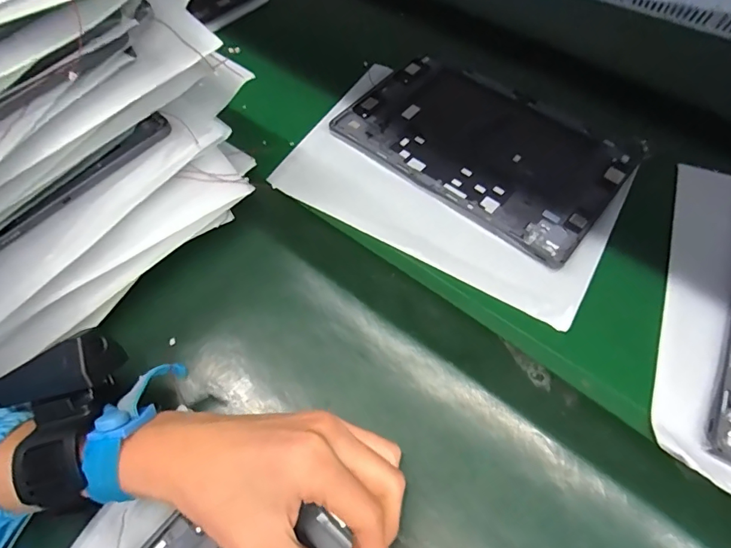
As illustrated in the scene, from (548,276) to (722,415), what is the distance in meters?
0.14

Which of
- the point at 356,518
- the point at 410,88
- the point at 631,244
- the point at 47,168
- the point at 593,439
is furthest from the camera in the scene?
the point at 410,88

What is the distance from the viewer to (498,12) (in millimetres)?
833

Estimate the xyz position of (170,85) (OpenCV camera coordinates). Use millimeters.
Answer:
(-123, -119, 282)

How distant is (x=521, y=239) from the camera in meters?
0.38

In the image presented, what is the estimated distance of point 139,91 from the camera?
0.27 m

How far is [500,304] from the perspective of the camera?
35.1 cm

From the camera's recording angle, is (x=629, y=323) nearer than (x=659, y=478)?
No

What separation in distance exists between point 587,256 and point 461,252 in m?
0.10

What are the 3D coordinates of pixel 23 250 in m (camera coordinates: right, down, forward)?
(-0.221, -0.015, 0.290)

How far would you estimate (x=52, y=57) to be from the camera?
9.06 inches

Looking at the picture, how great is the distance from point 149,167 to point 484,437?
297 mm

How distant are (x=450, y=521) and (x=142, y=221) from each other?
0.29 meters

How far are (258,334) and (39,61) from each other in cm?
21.0

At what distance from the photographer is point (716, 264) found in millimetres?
363

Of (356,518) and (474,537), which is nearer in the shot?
(356,518)

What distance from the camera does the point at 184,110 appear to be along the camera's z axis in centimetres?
32.8

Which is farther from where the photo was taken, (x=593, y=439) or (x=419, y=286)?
(x=419, y=286)

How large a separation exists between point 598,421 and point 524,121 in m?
0.29

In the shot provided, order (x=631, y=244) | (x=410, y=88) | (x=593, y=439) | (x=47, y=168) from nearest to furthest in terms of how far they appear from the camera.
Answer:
1. (x=47, y=168)
2. (x=593, y=439)
3. (x=631, y=244)
4. (x=410, y=88)

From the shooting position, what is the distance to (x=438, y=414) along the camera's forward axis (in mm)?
306

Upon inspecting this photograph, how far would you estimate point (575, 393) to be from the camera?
303mm

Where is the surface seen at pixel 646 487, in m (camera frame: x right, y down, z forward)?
(0.175, 0.132, 0.279)
